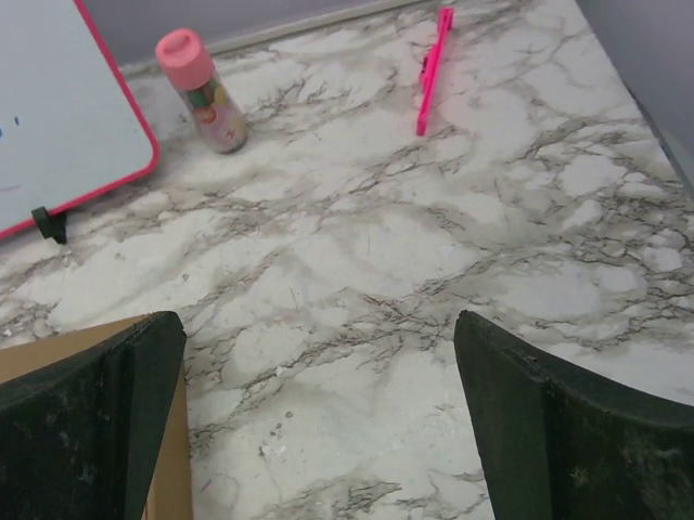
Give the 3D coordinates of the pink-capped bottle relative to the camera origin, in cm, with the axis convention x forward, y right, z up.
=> (39.5, -12.5, 16.9)
